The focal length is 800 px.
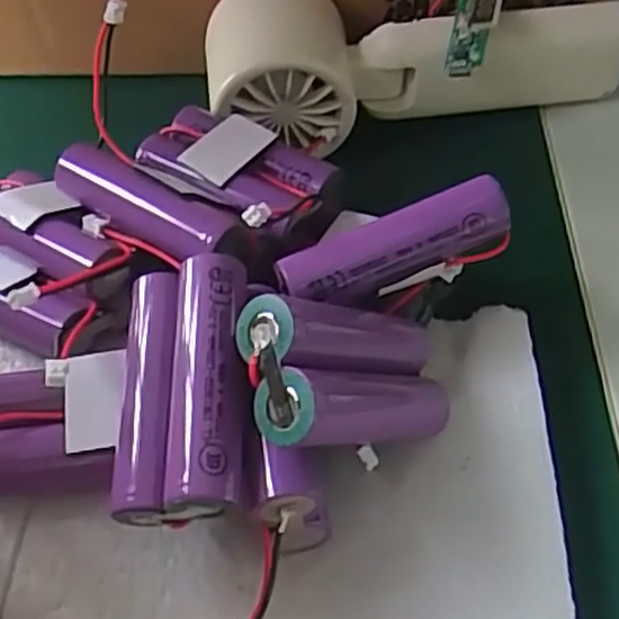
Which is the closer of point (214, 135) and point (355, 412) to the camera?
point (355, 412)

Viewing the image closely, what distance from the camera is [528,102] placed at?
329 millimetres

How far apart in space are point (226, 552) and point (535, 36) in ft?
0.724

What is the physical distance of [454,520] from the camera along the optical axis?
0.219 meters

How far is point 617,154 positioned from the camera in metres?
0.318

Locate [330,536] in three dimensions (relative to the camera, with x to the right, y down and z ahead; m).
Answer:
(0.005, 0.059, 0.212)

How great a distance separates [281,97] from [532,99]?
0.107 m

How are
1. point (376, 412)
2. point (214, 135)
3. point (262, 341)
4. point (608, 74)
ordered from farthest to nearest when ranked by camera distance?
point (608, 74) > point (214, 135) > point (376, 412) > point (262, 341)

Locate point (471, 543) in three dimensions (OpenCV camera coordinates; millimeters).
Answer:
(43, 62, 215)

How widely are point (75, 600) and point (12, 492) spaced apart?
1.44 inches

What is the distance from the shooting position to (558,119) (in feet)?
1.092

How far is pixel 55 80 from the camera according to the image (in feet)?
1.187

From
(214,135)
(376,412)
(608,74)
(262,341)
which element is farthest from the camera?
(608,74)

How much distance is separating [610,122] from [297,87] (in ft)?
0.438

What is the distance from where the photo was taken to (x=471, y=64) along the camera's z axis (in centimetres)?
29.1

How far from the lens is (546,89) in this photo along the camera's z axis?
1.063ft

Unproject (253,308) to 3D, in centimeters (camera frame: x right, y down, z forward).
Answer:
(-1.3, 0.0, 18.9)

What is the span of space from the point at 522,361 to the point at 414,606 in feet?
0.261

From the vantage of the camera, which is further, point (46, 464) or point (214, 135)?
point (214, 135)

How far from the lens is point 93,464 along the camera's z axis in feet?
0.727

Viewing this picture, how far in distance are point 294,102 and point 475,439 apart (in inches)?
5.61

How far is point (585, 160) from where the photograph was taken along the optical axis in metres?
0.321

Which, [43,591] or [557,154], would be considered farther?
[557,154]
